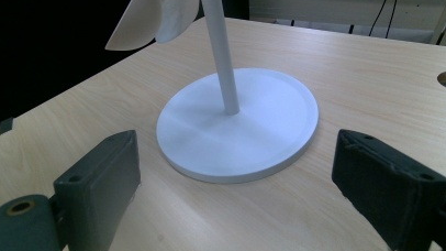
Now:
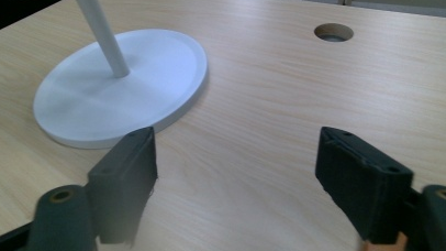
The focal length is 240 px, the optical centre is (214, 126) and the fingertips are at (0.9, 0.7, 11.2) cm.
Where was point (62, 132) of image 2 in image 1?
[184, 163]
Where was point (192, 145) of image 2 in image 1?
[311, 194]
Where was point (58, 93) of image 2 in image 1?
[176, 123]
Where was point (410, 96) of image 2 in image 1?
out of view
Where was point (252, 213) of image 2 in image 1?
out of view
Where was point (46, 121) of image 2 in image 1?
[168, 150]
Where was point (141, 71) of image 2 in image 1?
[250, 109]
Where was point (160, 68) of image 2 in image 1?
[270, 109]
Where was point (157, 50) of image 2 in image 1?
[264, 89]
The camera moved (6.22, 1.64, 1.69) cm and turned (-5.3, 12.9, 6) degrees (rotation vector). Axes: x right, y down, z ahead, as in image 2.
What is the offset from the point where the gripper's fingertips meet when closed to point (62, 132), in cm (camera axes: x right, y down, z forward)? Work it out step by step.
In image 1: (184, 163)
Lens distortion: small
With the camera's turn undone = (184, 163) rotated by (5.3, -12.9, -6) degrees = (130, 148)
Parallax in x = 130 - 62 = 68 px
Pixels from centre = 130 - 214 = -84 px
Depth = (focal length * move right - pixels from centre * move ahead) / parallax = (240 * 6.22 - (-84) * 1.69) / 68 = (1492.8 - (-141.96)) / 68 = 1634.76 / 68 = 24.0 cm
Right of the camera: about -15.5 cm
Down from the camera: about 0.6 cm
Offset = (right, down, depth) - fingertips = (-15.5, 0.6, 24.0) - (0.9, 0.7, 11.2) = (-16.4, -0.1, 12.8) cm
Would the fingertips close on that exact spot? no
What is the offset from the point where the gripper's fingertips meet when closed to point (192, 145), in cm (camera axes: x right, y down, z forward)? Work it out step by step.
In image 1: (311, 194)
Lens distortion: small
With the camera's turn undone = (311, 194) rotated by (5.3, -12.9, -6) degrees = (256, 160)
Parallax in x = 256 - 192 = 64 px
Pixels from centre = 256 - 214 = 42 px
Depth = (focal length * move right - pixels from centre * move ahead) / parallax = (240 * 6.22 - 42 * 1.69) / 64 = (1492.8 - 70.98) / 64 = 1421.82 / 64 = 22.2 cm
Right of the camera = (x - centre x) * depth / focal length = (192 - 214) * 22.2 / 240 = -2.0 cm
Down from the camera = (y - centre y) * depth / focal length = (145 - 126) * 22.2 / 240 = 1.8 cm
Offset = (right, down, depth) - fingertips = (-2.0, 1.8, 22.2) - (0.9, 0.7, 11.2) = (-2.9, 1.1, 11.0) cm
Would the fingertips close on that exact spot? no
